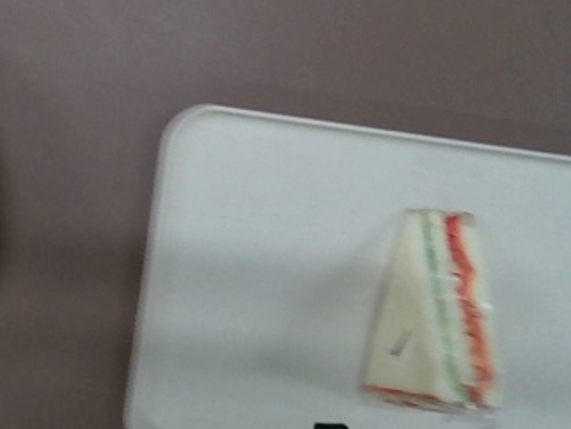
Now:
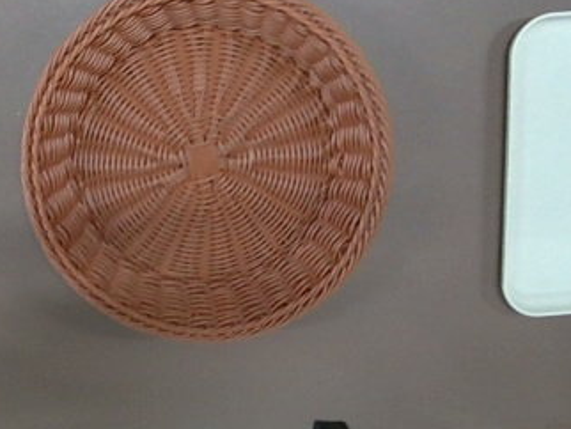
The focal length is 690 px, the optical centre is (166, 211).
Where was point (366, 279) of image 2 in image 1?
out of view
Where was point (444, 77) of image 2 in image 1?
[89, 154]
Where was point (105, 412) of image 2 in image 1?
out of view
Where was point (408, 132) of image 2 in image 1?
[40, 209]
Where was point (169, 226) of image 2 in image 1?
out of view
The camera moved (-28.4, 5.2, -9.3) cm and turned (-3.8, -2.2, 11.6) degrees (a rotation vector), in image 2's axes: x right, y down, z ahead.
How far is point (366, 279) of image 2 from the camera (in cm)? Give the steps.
Match in image 1: out of view, so can't triangulate
Depth ≈ 62.2 cm
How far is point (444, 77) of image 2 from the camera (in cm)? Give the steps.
Match in image 1: (89, 154)
Lens distortion: small
With the camera's turn undone = (89, 154) rotated by (3.8, 2.2, -11.6) degrees = (101, 122)
Disparity in x = 101 - 444 = -343 px
Pixels from centre = 101 - 166 = -65 px
Depth = (focal length · move right - pixels from centre · move ahead) / disparity = (690 · (-28.4) - (-65) · (-9.3)) / (-343) = (-19596 - 604.5) / (-343) = -20200.5 / (-343) = 58.9 cm
